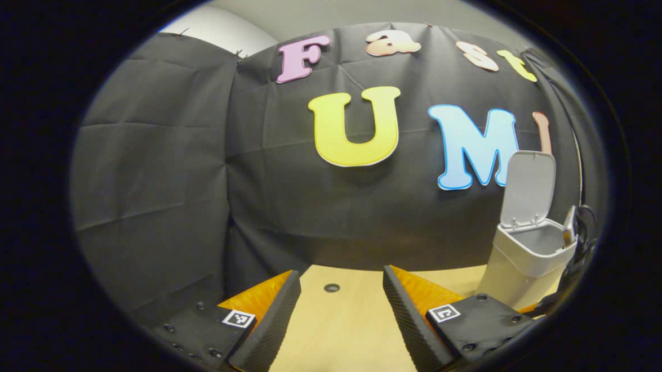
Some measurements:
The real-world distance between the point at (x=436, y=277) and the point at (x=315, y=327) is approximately 0.47 m.
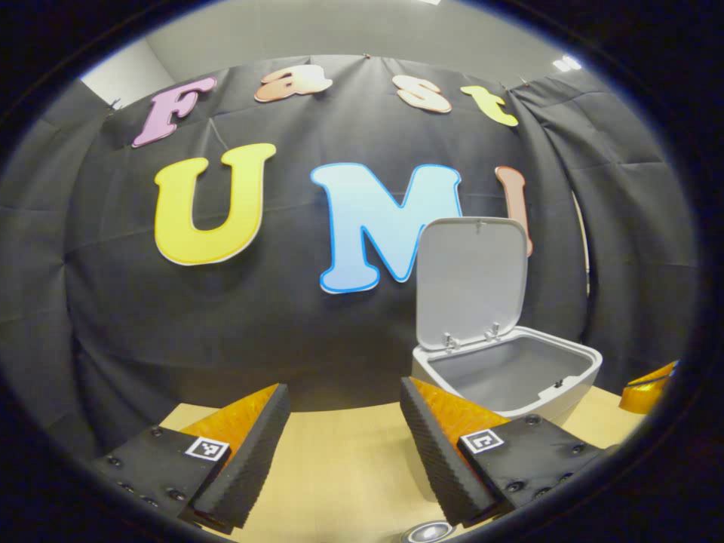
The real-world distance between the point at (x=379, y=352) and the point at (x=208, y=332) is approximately 0.41 m.
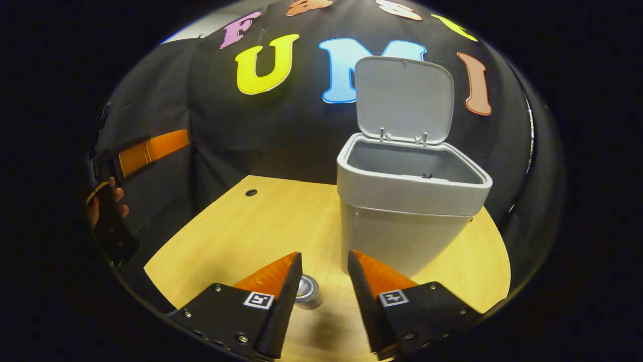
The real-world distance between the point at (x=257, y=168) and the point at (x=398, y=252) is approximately 0.69 m.
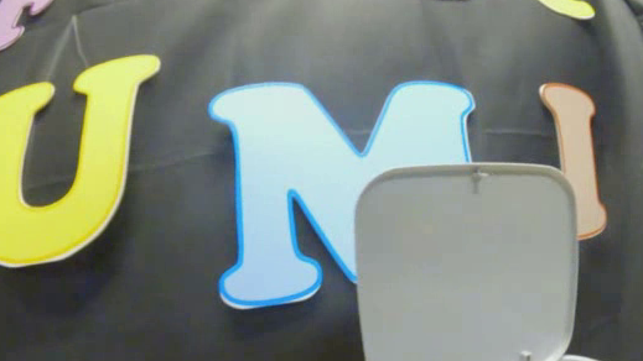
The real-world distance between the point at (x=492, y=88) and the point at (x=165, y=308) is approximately 0.64 m.
